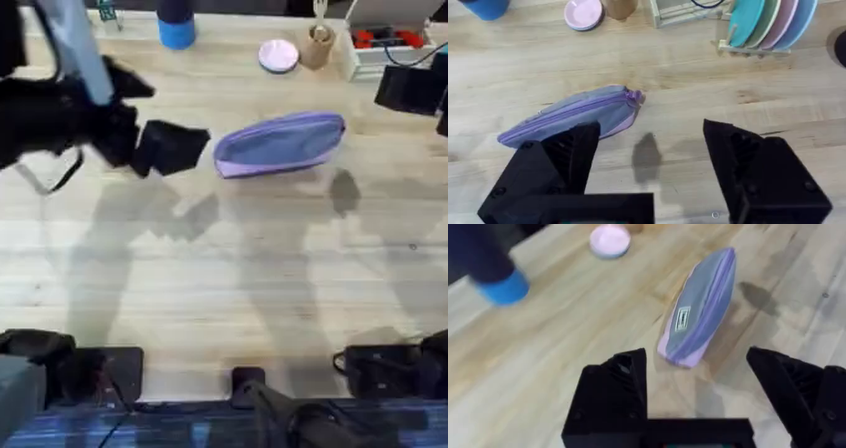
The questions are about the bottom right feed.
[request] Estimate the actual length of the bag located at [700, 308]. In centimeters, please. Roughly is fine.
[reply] 21cm, roughly.
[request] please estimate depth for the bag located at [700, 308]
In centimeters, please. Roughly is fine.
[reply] I'd say 32cm.
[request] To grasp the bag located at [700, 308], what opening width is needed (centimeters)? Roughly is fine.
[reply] It measures about 8cm.
